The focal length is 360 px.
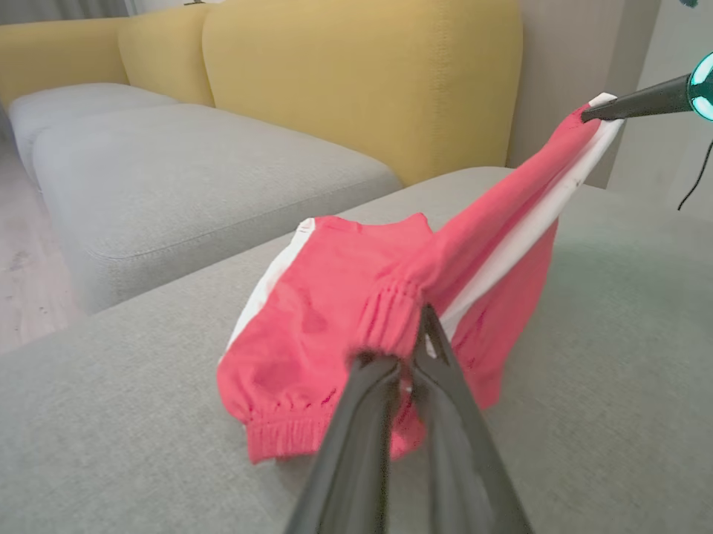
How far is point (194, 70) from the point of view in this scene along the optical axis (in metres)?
1.46

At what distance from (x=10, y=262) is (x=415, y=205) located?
52.78 inches

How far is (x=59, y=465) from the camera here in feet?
0.67

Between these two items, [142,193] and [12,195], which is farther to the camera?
[12,195]

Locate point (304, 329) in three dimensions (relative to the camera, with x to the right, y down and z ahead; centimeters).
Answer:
(-3.3, 4.1, 23.8)

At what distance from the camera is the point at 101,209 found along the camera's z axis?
0.60m

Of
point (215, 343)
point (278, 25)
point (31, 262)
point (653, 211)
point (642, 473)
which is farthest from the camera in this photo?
point (31, 262)

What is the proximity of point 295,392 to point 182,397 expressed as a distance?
0.09 metres

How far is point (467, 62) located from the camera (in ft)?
2.21

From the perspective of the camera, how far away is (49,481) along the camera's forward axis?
0.20m

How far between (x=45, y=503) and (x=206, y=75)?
1564 millimetres

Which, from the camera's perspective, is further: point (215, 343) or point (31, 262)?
point (31, 262)

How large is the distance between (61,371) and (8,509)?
0.10 m

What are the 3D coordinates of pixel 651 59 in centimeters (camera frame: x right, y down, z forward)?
(71.7, -51.3, 79.8)

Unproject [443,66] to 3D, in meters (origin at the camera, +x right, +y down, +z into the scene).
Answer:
(0.160, -0.371, 0.666)

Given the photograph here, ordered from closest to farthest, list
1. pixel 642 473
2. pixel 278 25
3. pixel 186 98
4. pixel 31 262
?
pixel 642 473
pixel 278 25
pixel 31 262
pixel 186 98

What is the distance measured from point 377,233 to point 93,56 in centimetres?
250.2

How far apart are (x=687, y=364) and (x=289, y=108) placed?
3.518 feet

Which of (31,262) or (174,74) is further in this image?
(174,74)

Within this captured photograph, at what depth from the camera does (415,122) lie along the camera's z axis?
73.6cm

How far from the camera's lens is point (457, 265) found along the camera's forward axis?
0.13 metres

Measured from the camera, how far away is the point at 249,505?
17.7 cm

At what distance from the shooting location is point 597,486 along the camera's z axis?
0.17 meters
